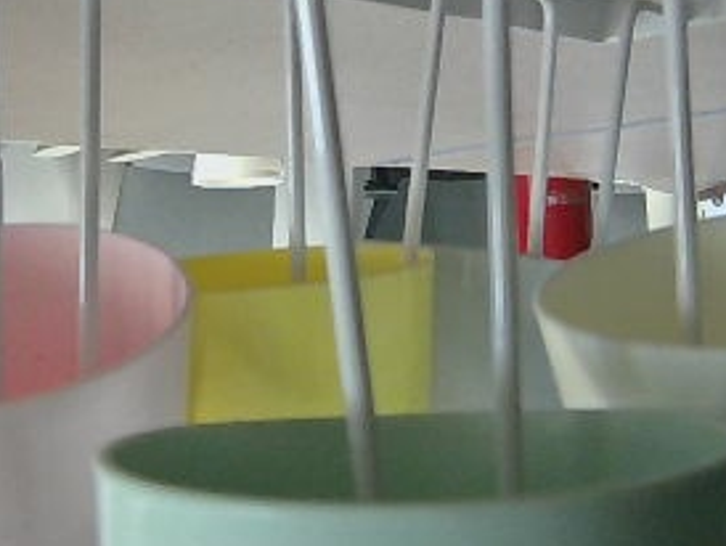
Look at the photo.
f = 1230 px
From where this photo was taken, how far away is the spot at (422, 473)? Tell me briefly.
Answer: The camera sees the spot at (422, 473) at a depth of 16.3 cm.
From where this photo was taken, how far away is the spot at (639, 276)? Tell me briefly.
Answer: The camera sees the spot at (639, 276) at a depth of 20.9 cm.
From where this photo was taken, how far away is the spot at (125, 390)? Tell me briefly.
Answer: The camera sees the spot at (125, 390) at a depth of 18.5 cm.
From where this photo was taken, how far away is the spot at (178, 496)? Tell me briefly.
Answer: The camera sees the spot at (178, 496) at a depth of 11.6 cm.
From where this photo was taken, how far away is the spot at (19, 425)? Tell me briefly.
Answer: The camera sees the spot at (19, 425) at a depth of 17.4 cm.
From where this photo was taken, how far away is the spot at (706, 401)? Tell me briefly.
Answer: The camera sees the spot at (706, 401) at a depth of 16.0 cm.
